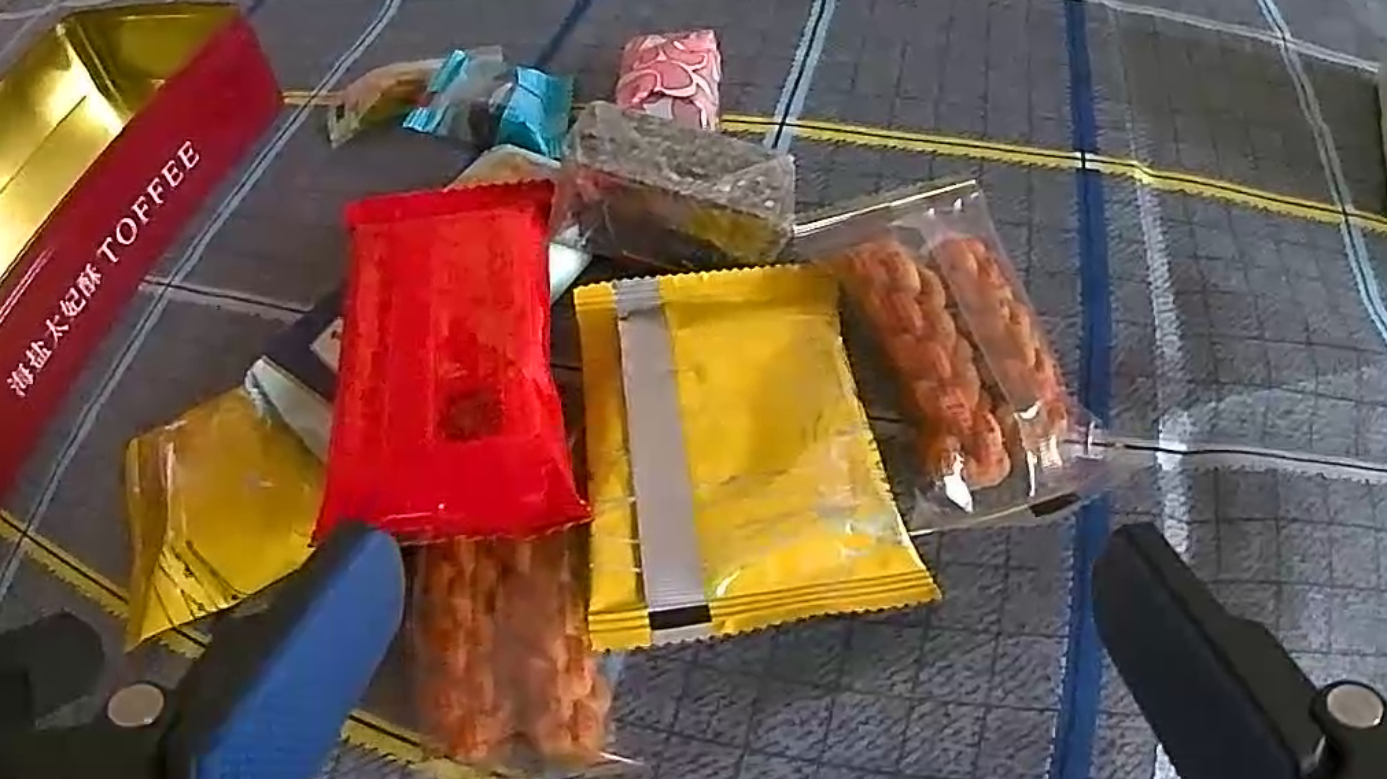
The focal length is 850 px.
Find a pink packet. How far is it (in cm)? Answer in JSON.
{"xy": [671, 77], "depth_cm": 26.9}
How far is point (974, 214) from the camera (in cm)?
24.5
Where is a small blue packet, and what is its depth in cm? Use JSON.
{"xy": [493, 104], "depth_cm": 27.4}
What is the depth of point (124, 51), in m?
0.33
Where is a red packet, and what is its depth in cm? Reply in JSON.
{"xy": [452, 351], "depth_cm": 19.1}
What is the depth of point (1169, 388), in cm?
20.6
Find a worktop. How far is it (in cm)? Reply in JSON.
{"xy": [1240, 43], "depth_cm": 30.8}
